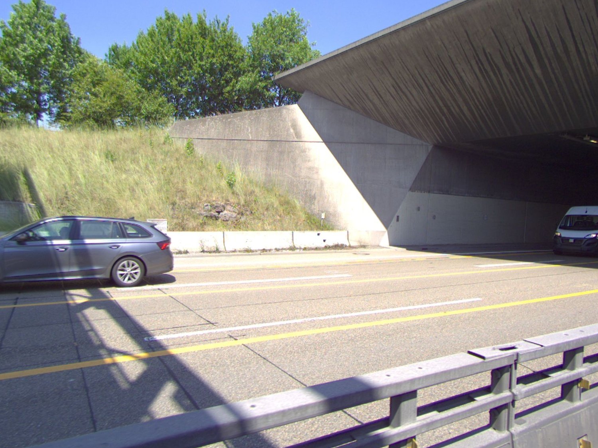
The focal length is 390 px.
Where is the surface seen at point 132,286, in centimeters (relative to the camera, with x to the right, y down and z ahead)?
(-350, 126, 805)

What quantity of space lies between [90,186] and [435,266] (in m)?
15.3

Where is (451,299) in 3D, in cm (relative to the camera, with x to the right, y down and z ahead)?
(294, 140, 786)

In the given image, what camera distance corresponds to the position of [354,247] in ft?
63.7

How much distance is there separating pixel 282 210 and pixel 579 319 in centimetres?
1597

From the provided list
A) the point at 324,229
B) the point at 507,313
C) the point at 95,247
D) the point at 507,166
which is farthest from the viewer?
the point at 507,166

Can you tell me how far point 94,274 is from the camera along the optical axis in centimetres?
769

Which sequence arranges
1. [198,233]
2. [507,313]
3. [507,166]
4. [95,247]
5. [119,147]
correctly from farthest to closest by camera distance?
[507,166], [119,147], [198,233], [95,247], [507,313]

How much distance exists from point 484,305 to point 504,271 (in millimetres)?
5787

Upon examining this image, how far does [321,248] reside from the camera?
18336 mm

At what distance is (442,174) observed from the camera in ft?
81.0

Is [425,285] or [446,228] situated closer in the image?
[425,285]

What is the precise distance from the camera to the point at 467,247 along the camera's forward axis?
22.7 m

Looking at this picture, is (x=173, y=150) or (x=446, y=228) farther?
(x=446, y=228)

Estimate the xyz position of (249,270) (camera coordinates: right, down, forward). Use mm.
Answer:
(-1430, 1267, 11093)

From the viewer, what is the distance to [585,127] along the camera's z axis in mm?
18413

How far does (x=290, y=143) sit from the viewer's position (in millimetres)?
24061

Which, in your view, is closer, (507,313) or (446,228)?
(507,313)

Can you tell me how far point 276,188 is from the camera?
73.6ft

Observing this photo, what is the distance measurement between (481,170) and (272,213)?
49.5ft

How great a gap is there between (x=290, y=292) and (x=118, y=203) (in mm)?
12710

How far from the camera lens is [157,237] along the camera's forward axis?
848 cm

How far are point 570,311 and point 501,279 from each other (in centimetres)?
373
